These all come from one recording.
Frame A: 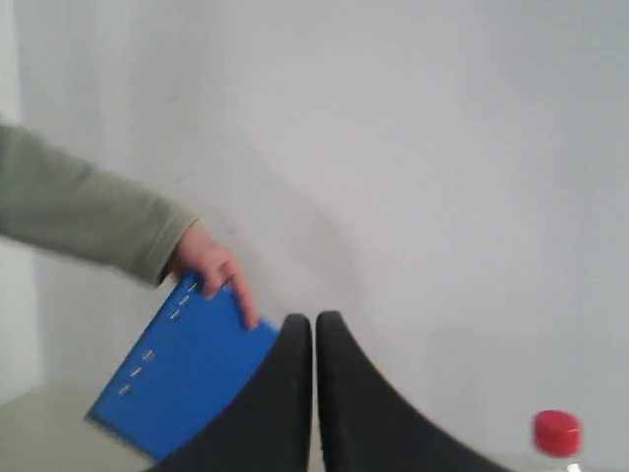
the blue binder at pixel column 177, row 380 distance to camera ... 50 centimeters
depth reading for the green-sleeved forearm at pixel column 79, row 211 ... 45 centimeters
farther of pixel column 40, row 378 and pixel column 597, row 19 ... pixel column 40, row 378
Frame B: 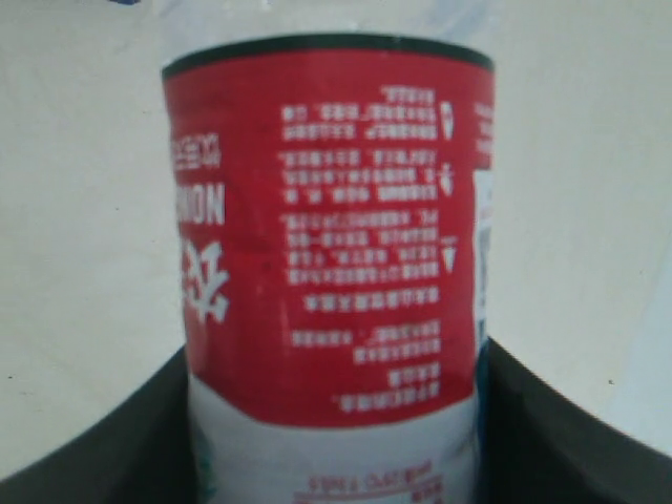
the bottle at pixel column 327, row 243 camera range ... 7 centimeters
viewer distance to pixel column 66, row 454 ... 7 centimeters
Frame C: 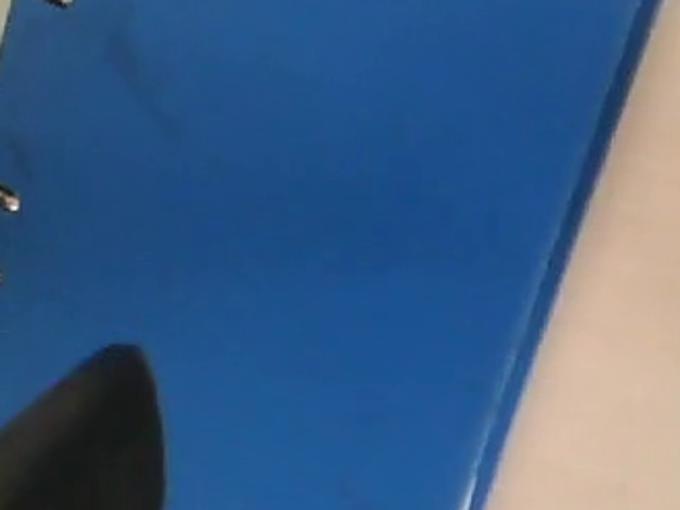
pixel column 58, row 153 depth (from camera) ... 24 centimeters
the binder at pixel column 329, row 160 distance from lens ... 19 centimeters
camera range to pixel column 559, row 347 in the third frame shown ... 18 centimeters
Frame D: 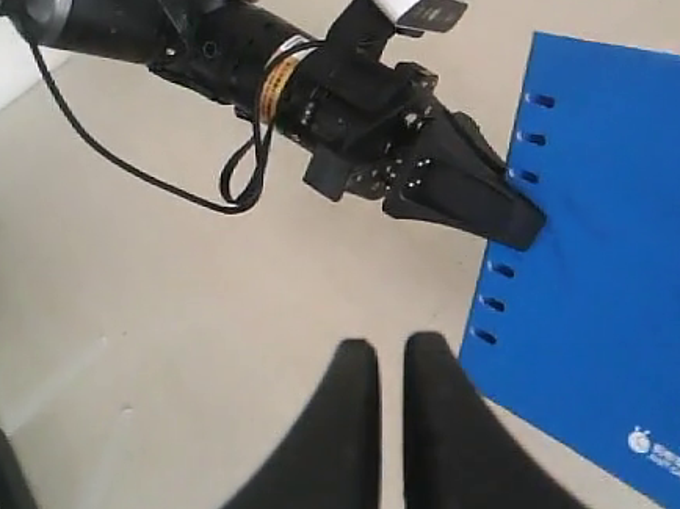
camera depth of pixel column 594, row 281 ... 32 centimeters
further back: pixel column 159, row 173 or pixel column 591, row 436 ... pixel column 159, row 173
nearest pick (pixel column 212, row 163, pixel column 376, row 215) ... pixel column 376, row 215
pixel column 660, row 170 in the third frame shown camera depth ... 17 centimeters
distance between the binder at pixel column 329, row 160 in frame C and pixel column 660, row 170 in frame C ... 6 centimeters
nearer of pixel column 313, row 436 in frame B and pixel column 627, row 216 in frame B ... pixel column 313, row 436 in frame B
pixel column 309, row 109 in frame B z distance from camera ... 7 centimeters
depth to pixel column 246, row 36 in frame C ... 21 centimeters
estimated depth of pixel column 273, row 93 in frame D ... 39 centimeters
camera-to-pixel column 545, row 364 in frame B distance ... 55 centimeters
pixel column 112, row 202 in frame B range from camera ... 24 centimeters
